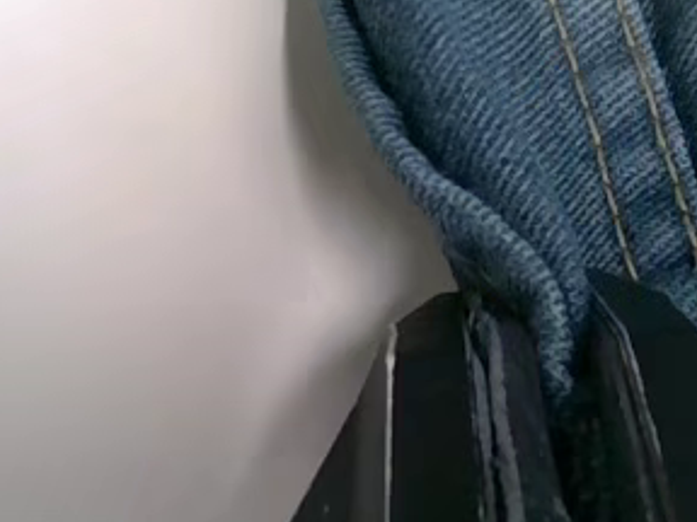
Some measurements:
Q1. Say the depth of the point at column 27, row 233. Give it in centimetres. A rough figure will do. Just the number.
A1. 11

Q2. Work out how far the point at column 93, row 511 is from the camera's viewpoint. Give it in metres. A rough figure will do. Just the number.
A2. 0.10

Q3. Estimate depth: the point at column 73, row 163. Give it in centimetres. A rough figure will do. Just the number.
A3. 11

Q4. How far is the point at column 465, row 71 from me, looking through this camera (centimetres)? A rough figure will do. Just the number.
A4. 9

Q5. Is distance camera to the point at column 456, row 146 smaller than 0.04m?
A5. nope

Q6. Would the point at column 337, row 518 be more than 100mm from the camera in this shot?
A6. nope

